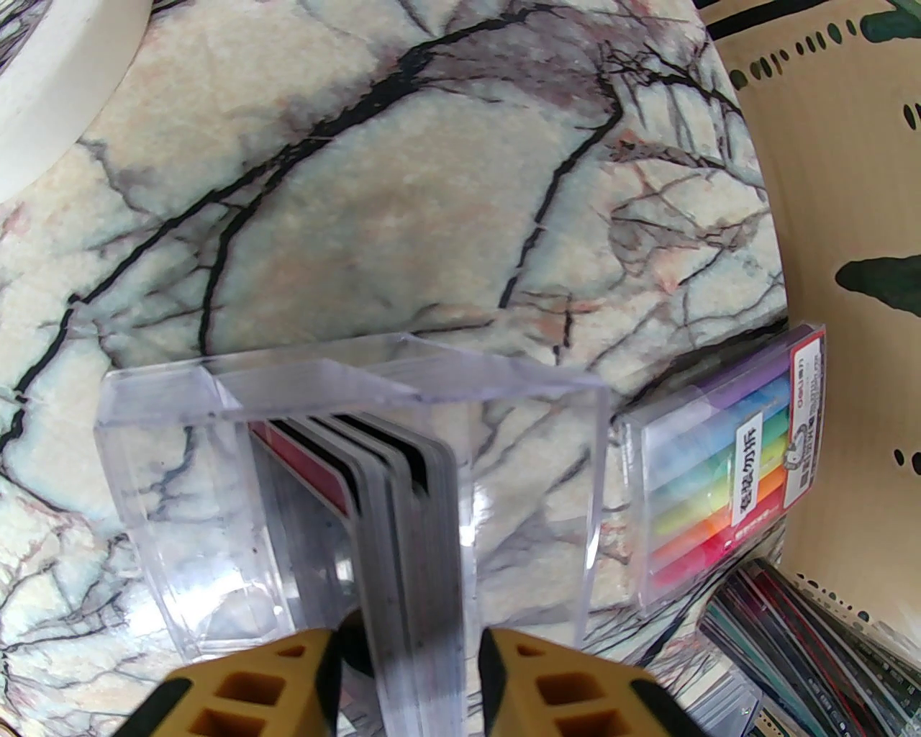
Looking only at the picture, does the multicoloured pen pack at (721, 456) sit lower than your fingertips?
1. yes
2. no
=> 2
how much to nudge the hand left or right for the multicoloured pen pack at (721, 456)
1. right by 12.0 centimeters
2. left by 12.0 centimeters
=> 1
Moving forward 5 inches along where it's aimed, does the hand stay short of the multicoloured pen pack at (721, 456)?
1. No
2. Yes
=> 1
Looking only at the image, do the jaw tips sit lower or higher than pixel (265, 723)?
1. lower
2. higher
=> 2
